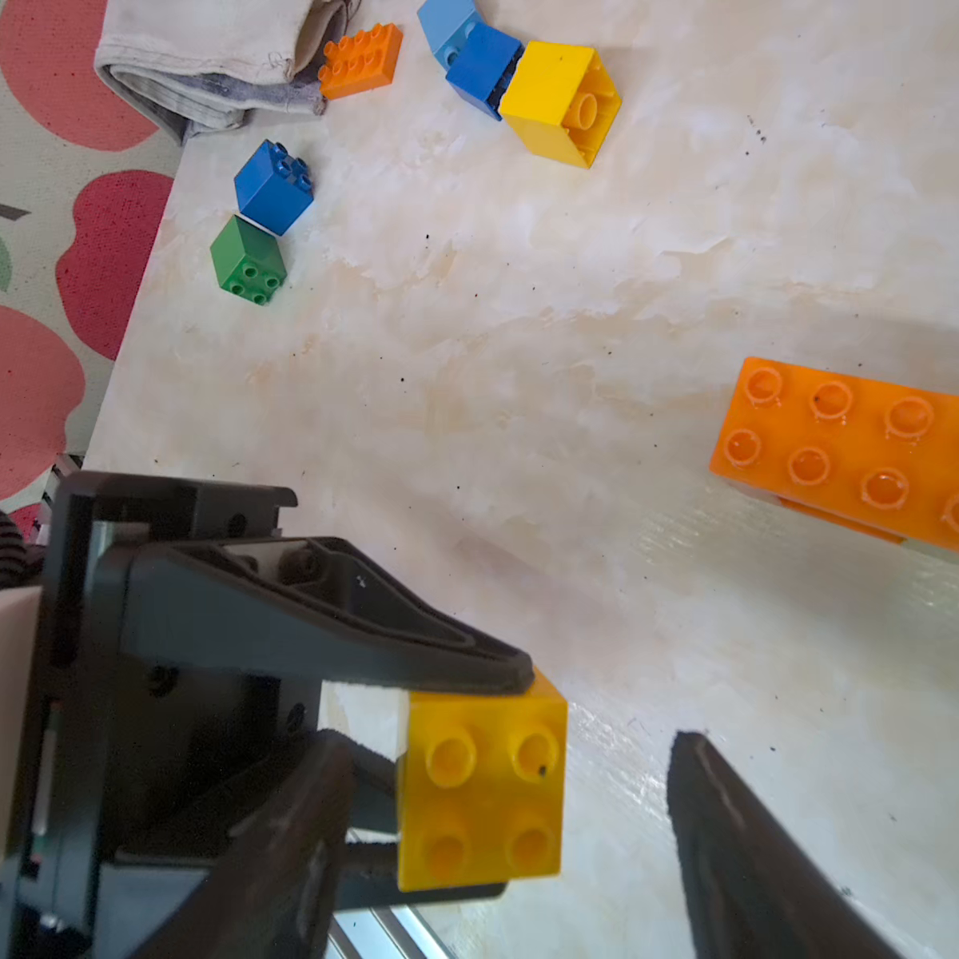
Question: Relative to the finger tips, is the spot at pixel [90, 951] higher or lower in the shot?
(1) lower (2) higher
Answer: 1

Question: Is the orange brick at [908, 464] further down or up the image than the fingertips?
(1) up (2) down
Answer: 1

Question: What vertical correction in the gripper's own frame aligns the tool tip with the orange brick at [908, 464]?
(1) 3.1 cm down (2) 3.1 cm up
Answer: 2

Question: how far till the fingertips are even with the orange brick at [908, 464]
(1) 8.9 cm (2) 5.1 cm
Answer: 2

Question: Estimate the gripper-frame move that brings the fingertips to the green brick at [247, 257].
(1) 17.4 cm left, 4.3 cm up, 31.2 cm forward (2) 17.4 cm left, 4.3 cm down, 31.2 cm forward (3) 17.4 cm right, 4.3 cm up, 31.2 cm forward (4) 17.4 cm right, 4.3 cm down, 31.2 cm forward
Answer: 1

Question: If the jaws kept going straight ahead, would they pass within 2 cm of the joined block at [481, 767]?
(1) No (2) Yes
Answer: 2

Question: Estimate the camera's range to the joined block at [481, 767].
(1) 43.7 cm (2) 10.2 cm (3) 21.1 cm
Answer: 2

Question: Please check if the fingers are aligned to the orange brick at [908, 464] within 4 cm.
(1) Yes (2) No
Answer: 2

